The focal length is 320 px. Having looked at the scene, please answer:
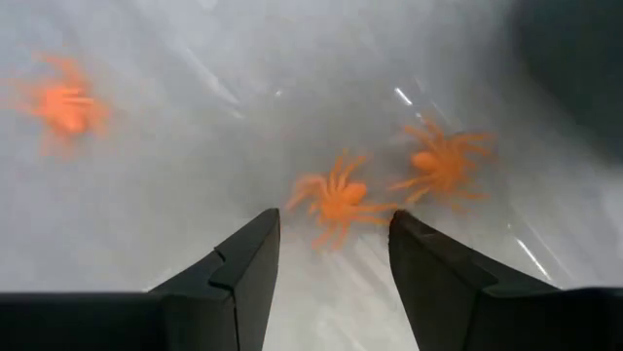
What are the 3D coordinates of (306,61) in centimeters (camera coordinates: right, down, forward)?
(-0.1, -3.6, 10.3)

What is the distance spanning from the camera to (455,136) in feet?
0.339

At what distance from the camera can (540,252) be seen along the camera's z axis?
4.27 inches

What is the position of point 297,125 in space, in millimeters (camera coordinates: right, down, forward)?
(-4, -16, 107)

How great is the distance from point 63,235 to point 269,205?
0.083 meters

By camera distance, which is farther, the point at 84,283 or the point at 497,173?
the point at 84,283

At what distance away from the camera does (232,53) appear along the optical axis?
0.104 meters

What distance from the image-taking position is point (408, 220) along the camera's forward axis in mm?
97

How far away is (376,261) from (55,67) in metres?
0.132

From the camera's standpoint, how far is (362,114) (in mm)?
104

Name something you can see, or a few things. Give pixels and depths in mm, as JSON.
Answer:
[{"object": "small orange plastic spider", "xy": [338, 204], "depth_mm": 111}]

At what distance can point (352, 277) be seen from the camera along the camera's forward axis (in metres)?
0.116

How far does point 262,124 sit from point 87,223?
79 millimetres

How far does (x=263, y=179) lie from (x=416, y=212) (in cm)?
5.4

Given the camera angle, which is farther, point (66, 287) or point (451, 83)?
point (66, 287)

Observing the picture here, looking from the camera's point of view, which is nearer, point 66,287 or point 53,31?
point 53,31

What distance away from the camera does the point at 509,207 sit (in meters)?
0.106

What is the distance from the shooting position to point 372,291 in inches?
4.58
